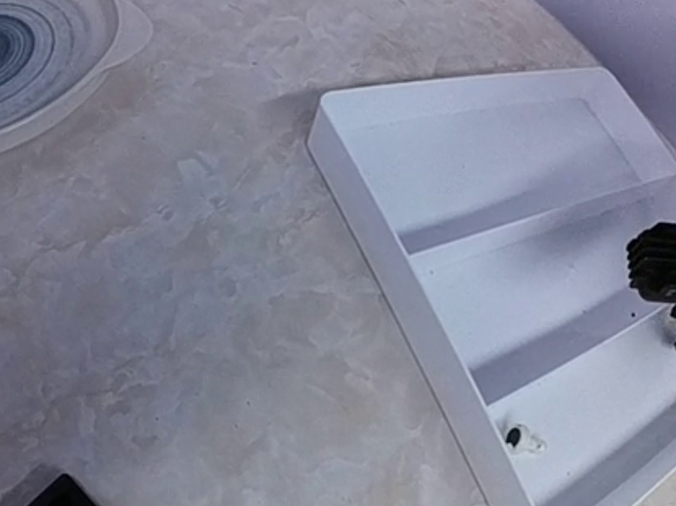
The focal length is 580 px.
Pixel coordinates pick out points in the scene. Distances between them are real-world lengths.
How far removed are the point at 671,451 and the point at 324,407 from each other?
213 millimetres

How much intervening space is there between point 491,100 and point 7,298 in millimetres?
331

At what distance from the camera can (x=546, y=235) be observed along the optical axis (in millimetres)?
351

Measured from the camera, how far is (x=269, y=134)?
32.8 centimetres

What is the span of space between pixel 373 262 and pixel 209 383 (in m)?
0.10

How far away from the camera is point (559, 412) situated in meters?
0.29

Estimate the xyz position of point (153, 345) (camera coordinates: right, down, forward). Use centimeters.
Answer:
(-8.4, 4.1, 25.0)

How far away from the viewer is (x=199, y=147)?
1.021 feet

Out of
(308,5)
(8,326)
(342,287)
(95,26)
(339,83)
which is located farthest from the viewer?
(308,5)

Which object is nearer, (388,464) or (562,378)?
(388,464)

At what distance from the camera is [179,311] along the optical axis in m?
0.26

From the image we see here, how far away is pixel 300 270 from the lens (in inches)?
11.43

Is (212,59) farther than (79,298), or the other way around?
(212,59)

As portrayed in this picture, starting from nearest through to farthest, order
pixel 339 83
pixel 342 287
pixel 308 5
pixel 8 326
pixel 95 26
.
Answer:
pixel 8 326 < pixel 342 287 < pixel 95 26 < pixel 339 83 < pixel 308 5

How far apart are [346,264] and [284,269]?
3.3 centimetres

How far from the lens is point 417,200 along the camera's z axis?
33.5 cm

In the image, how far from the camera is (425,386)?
0.28 m

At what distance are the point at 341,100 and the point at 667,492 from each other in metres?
0.30

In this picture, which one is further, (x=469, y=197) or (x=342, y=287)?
(x=469, y=197)

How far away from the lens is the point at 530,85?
398 mm

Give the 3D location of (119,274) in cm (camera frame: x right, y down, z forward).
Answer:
(-10.4, 0.9, 26.2)

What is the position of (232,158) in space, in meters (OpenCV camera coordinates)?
(-0.058, -0.053, 0.313)

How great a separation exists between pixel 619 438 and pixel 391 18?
0.34 metres
